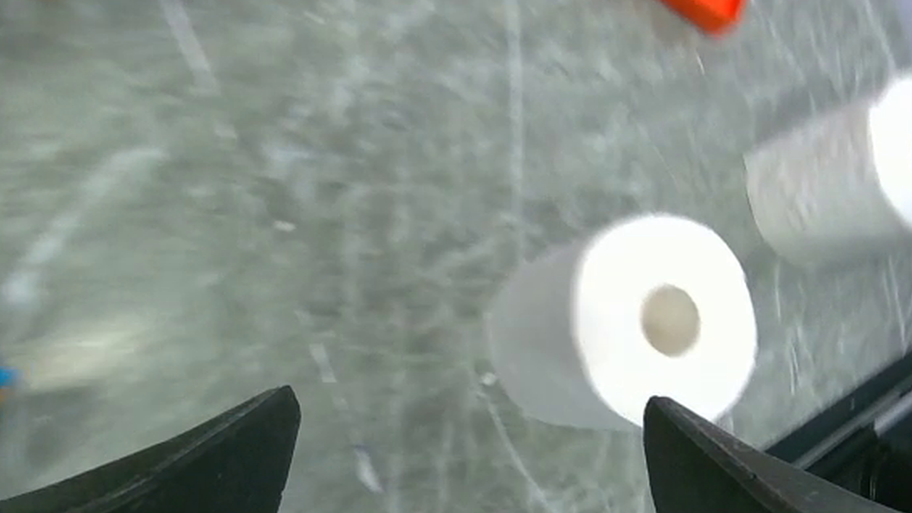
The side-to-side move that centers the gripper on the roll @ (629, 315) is 0.069 metres to the right.
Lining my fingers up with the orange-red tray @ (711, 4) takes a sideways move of 0.158 metres to the right.
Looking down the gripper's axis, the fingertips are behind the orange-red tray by 0.388 metres.
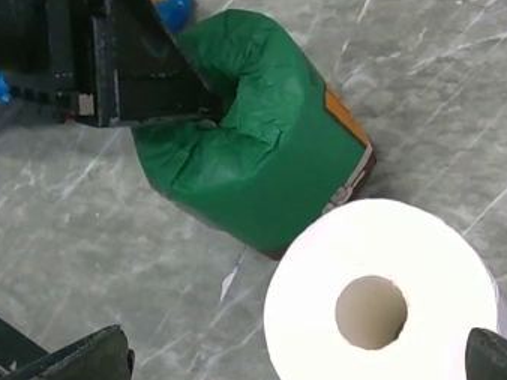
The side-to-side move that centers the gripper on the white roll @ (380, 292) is 0.034 metres to the right.
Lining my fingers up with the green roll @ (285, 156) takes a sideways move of 0.012 metres to the left.
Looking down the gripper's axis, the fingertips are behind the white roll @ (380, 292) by 0.087 metres.
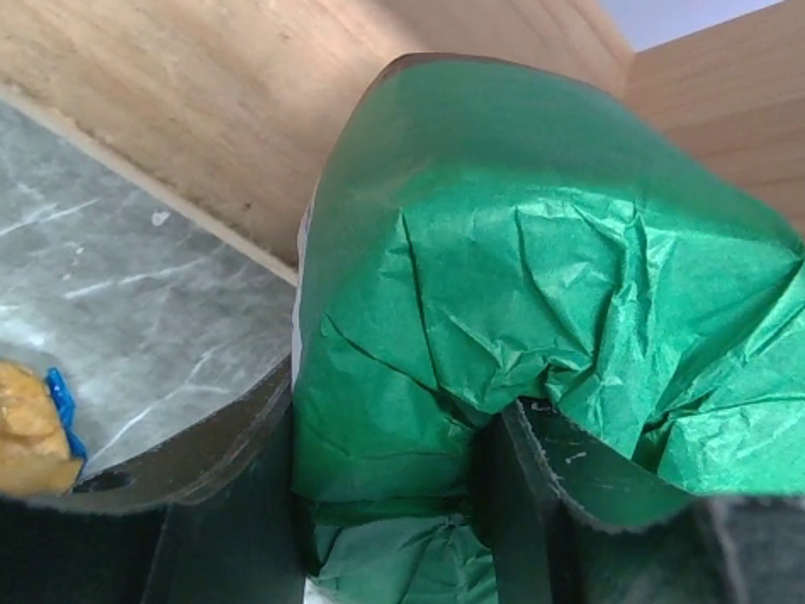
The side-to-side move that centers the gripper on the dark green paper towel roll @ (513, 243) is 0.018 metres to the right.
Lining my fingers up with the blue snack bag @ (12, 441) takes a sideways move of 0.188 metres to the left.
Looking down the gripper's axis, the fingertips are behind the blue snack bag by 0.053 metres.
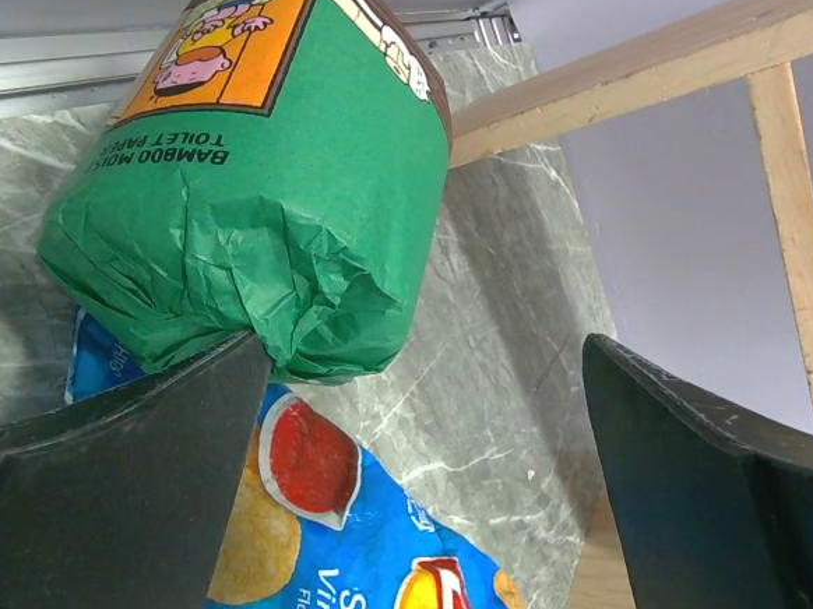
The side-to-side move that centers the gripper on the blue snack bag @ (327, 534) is 0.041 metres to the left.
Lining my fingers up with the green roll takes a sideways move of 0.039 metres to the left.
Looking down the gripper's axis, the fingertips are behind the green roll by 0.017 metres.
